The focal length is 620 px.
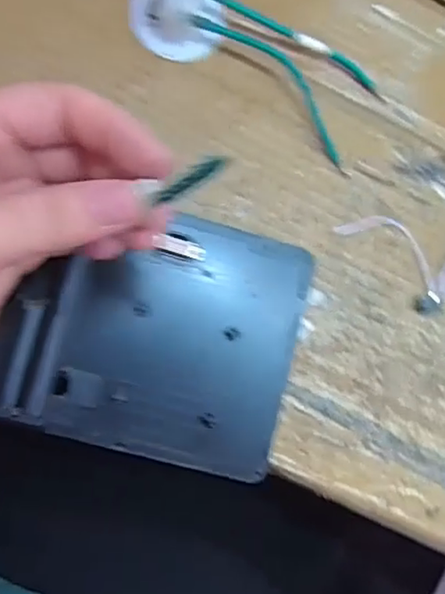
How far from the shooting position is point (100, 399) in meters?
0.271

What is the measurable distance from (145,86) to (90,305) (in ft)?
0.353

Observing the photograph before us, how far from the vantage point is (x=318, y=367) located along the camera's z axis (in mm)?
300

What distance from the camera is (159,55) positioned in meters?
0.294

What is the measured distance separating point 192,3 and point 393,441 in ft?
0.753

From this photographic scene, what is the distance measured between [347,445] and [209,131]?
16.5 centimetres

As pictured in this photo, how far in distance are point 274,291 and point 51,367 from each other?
0.108 metres

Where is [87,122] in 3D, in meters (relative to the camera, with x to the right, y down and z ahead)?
(-0.044, -0.056, 0.196)

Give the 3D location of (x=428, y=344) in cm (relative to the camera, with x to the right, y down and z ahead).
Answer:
(10.1, 2.3, 31.2)

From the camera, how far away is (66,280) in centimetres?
26.5

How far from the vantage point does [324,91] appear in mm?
311

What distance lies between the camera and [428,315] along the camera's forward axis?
1.028ft

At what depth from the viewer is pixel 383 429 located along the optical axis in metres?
0.304

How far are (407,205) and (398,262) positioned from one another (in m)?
0.029

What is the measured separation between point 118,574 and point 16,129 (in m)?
0.230

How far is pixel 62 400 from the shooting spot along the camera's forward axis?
26.8cm

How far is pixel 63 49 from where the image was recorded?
0.281 m

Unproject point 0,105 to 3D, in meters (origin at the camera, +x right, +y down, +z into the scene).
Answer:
(-0.072, -0.061, 0.194)
